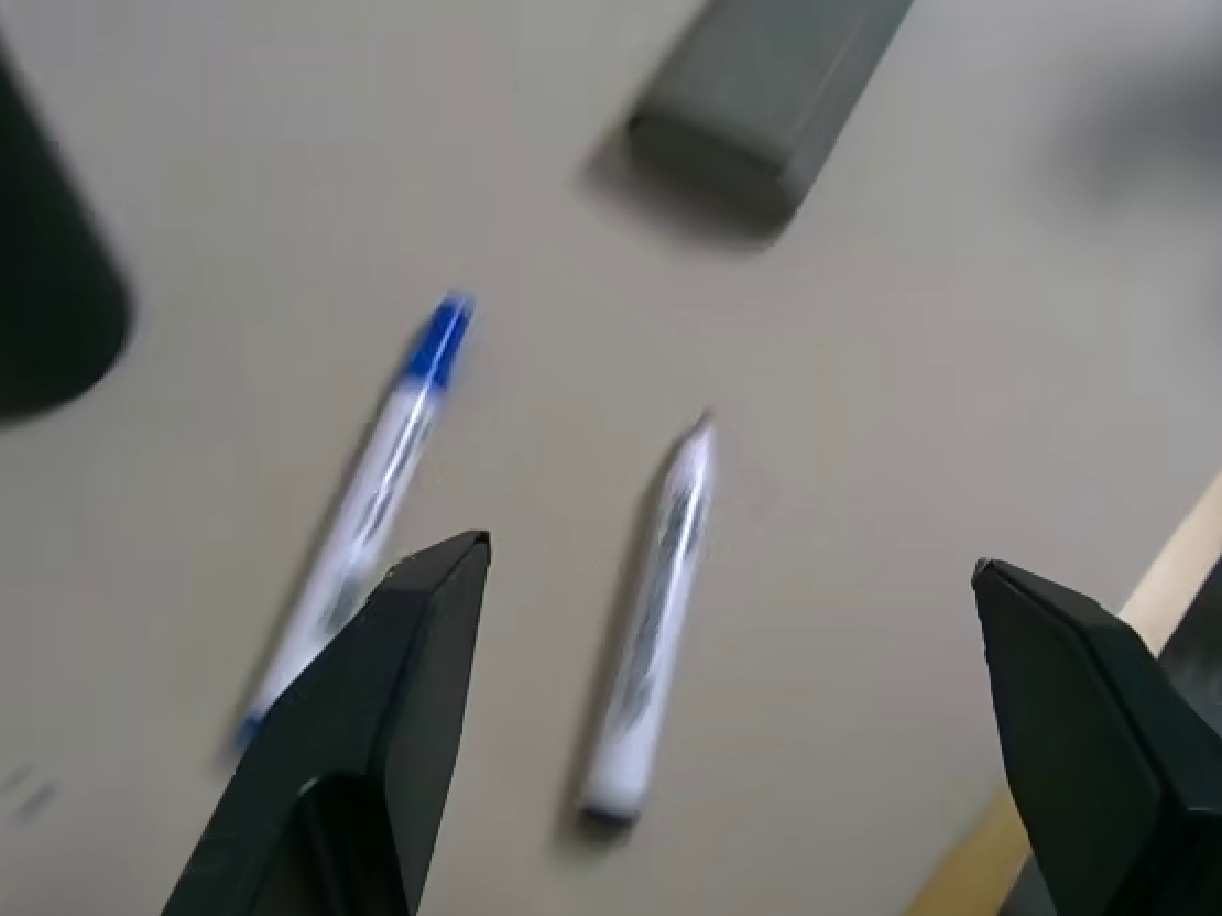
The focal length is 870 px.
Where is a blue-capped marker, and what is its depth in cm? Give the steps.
Position in the image: (342, 571)
Endpoints: (335, 514), (385, 537)
Size in pixels = sqrt((385 - 335)^2 + (537 - 514)^2) = 55 px
Real size: about 1.4 cm
Depth = focal length * real size / size in pixels = 870 * 1.4 / 55 = 22.1 cm
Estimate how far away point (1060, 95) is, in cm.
34.2
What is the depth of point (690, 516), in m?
0.24
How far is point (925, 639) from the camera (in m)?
0.25
